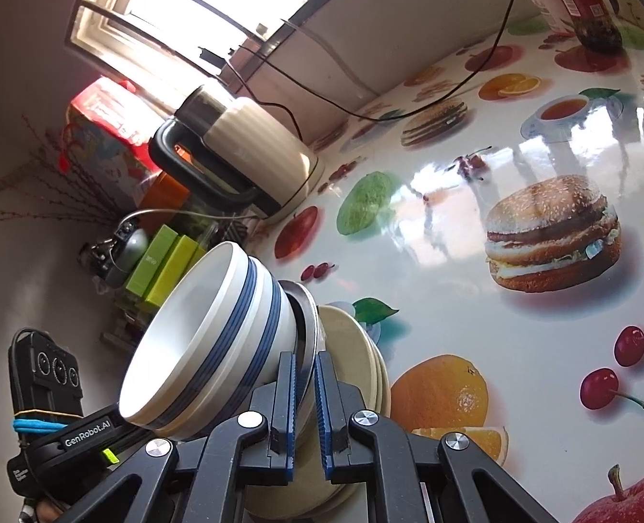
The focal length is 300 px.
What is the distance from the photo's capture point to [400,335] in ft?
0.597

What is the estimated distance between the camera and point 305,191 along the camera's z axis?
17.17 inches

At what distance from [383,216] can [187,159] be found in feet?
0.945

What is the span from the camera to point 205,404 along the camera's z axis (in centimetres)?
10.2

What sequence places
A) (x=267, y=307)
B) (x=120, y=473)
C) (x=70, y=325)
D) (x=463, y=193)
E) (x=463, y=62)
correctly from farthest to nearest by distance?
(x=70, y=325) > (x=463, y=62) > (x=463, y=193) > (x=267, y=307) > (x=120, y=473)

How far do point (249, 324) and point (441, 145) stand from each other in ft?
0.835

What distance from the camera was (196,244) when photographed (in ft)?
1.774

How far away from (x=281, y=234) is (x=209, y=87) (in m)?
0.252

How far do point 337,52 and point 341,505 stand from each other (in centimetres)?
60.7

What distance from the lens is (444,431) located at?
0.124 metres

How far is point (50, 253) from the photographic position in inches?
29.89

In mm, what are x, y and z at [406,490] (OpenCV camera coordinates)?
(20, 49, 48)

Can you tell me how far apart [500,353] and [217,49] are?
69.0cm

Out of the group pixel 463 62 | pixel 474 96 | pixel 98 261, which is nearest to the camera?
pixel 474 96

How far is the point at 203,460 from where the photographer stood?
5.6 cm

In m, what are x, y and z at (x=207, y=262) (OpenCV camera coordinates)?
(-0.072, 0.000, 0.178)

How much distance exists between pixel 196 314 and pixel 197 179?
0.226 m

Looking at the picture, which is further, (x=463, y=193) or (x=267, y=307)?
(x=463, y=193)

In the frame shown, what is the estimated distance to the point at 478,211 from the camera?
18.9 centimetres

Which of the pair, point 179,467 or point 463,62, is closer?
point 179,467

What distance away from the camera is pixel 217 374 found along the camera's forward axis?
0.105 m

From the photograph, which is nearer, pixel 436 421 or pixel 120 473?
pixel 120 473

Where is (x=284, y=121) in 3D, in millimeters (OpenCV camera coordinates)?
(-72, -293, 568)
